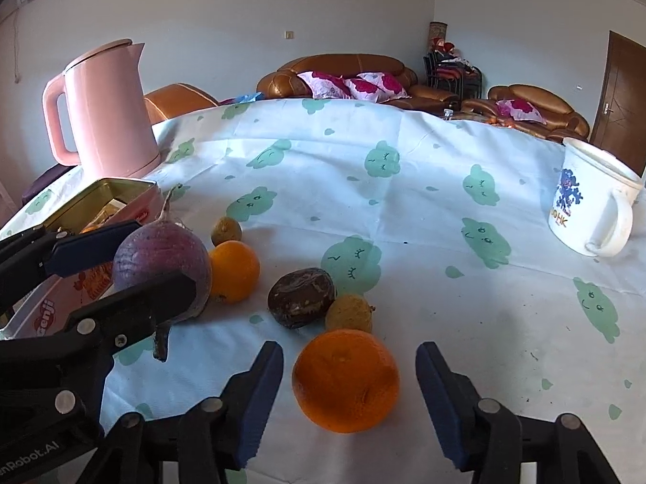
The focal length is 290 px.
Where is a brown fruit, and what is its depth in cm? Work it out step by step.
Pixel: (350, 310)
Edges: (327, 311), (371, 314)
Size in pixels = √((371 − 327)² + (314 − 311)²) = 44 px
True size ≈ 2.3 cm
Depth = focal length × true size ÷ size in pixels = 290 × 2.3 ÷ 44 = 15.2 cm
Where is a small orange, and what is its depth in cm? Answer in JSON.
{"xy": [345, 377], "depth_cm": 10.8}
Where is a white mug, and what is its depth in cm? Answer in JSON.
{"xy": [592, 215], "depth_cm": 19.8}
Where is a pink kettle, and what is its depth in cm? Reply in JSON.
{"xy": [111, 142], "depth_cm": 29.1}
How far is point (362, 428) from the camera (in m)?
0.11
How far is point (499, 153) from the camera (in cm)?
30.8
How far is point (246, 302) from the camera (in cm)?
18.1
